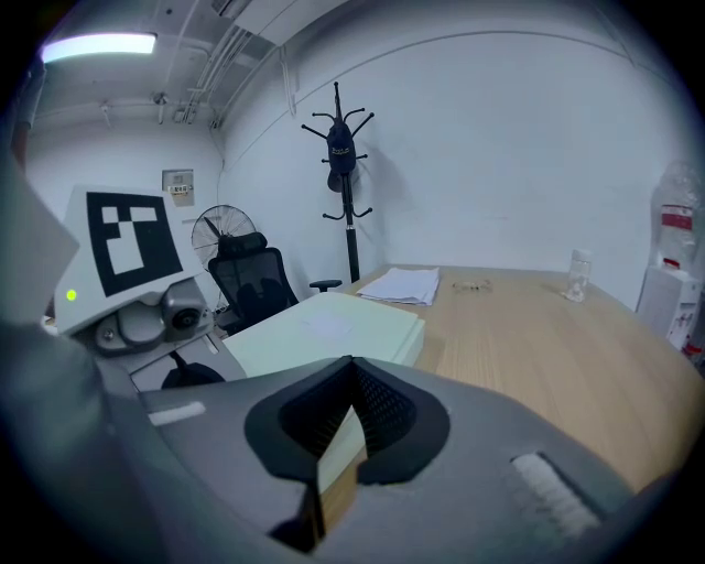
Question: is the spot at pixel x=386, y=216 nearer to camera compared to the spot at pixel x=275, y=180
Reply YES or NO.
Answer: YES.

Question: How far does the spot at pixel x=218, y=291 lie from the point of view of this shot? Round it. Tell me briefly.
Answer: 7 feet or so.

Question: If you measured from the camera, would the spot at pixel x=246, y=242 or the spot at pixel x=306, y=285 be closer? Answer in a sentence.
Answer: The spot at pixel x=246, y=242 is the nearer one.

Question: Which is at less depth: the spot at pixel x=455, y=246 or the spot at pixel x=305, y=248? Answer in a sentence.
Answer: The nearer one is the spot at pixel x=455, y=246.

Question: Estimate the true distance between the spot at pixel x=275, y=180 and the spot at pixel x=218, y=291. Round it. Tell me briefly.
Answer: About 6 feet, straight-line.

